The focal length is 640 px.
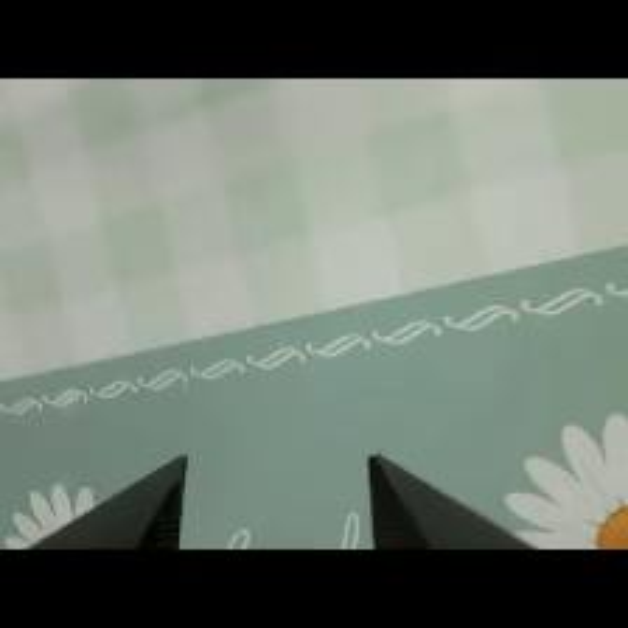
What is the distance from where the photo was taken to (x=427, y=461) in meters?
0.32

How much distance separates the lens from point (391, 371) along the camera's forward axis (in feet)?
1.05

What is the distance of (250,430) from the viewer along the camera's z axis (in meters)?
0.35

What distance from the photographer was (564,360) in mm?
292

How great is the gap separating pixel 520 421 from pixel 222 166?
19.9 centimetres

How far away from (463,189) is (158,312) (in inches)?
6.92

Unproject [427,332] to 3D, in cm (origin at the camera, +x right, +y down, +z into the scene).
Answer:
(7.5, -0.9, 31.3)

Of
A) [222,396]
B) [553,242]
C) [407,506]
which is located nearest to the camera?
[407,506]

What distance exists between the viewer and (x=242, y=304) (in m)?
0.35

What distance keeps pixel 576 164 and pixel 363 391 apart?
0.466 ft

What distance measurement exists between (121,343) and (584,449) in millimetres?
249

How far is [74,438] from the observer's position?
0.39m

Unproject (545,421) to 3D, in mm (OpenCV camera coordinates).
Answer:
(126, 33, 298)

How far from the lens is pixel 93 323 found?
15.02 inches

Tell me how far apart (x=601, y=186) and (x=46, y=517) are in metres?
0.36

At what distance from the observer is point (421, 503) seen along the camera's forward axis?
15.6 cm

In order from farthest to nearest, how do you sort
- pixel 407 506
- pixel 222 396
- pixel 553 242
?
pixel 222 396 > pixel 553 242 > pixel 407 506

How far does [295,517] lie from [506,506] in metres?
0.11

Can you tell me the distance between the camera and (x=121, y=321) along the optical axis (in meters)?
0.38

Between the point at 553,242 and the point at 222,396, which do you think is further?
the point at 222,396

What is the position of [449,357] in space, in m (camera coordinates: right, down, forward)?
(0.086, 0.003, 0.310)

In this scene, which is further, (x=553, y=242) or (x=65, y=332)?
(x=65, y=332)

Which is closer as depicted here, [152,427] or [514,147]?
[514,147]
